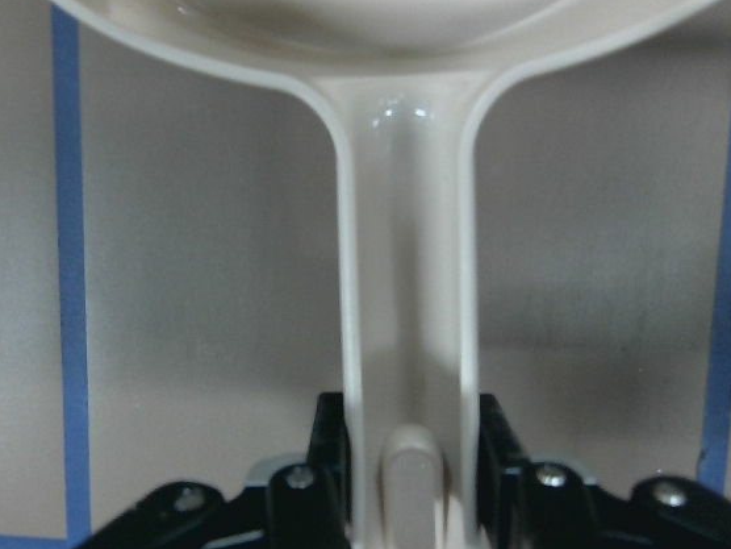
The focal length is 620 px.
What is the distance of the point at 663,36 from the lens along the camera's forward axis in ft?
0.670

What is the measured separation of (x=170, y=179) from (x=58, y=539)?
14.6cm

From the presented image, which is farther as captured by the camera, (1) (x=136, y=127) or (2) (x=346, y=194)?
(1) (x=136, y=127)

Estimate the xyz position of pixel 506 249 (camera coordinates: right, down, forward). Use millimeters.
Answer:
(49, -9, 215)

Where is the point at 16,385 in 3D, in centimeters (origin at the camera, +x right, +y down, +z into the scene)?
(-13.1, 4.1, 22.9)

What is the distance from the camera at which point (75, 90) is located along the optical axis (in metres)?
0.214

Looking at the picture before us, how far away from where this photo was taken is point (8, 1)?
8.31 inches

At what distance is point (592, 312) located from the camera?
0.217 m

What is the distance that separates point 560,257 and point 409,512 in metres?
0.108

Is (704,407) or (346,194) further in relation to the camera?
(704,407)

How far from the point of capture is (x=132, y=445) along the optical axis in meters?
0.230

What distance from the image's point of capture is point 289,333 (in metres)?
0.222

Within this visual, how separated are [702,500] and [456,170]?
0.084 m

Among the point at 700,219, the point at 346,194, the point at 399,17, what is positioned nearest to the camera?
the point at 346,194

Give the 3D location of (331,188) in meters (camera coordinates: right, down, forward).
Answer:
(-0.012, -0.030, 0.215)

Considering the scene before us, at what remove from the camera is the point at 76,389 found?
228 mm

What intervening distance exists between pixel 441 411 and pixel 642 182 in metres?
0.116

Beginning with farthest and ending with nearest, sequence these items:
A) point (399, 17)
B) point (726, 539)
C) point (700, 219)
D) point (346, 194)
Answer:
1. point (700, 219)
2. point (399, 17)
3. point (346, 194)
4. point (726, 539)

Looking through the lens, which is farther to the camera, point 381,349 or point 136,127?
point 136,127

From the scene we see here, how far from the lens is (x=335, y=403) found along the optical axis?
14.8 centimetres

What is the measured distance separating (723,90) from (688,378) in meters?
0.100

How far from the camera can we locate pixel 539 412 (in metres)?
0.222

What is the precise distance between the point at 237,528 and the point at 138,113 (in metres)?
0.161
